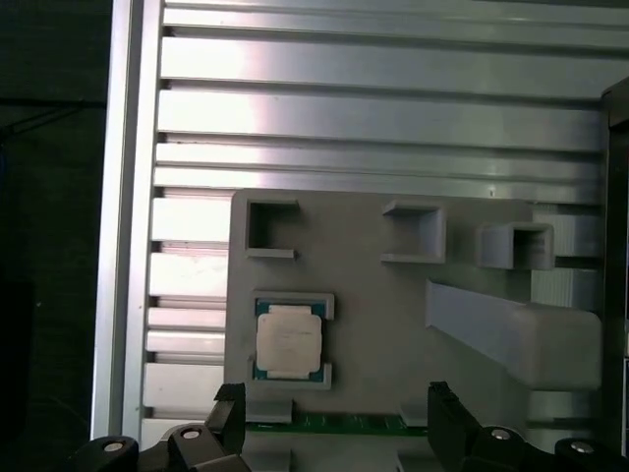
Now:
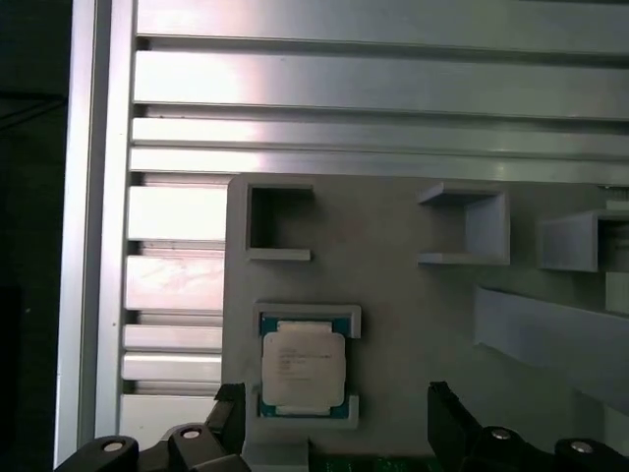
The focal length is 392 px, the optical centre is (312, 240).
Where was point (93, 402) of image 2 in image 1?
[123, 369]
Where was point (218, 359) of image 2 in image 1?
[222, 336]
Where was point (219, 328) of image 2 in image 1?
[223, 311]
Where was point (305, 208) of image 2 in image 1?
[292, 217]
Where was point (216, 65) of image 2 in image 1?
[223, 102]
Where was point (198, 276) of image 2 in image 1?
[206, 269]
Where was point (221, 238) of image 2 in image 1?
[225, 239]
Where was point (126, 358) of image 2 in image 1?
[149, 334]
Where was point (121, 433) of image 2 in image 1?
[144, 394]
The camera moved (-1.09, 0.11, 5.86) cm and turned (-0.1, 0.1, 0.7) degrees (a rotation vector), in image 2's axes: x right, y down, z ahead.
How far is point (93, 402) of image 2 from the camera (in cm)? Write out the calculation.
In image 1: (123, 369)
Lens distortion: small
Without the rotation = (123, 369) rotated by (0.1, -0.1, -0.7) degrees = (124, 371)
Disparity in x = 124 - 93 = 31 px
Pixels from centre = 124 - 312 = -188 px
Depth = (focal length · move right - pixels from centre · move ahead) / disparity = (392 · (-1.09) - (-188) · 5.86) / 31 = (-427.28 - (-1101.68)) / 31 = 674.4 / 31 = 21.8 cm
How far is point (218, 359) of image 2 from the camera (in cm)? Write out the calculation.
In image 1: (222, 336)
Lens distortion: small
Without the rotation = (222, 336) rotated by (0.1, -0.1, -0.7) degrees = (222, 336)
Disparity in y = 336 - 359 = -23 px
Pixels from centre = 336 - 240 = 96 px
Depth = (focal length · move down - pixels from centre · move ahead) / disparity = (392 · 0.11 - 96 · 5.86) / (-23) = (43.12 - 562.56) / (-23) = -519.44 / (-23) = 22.6 cm
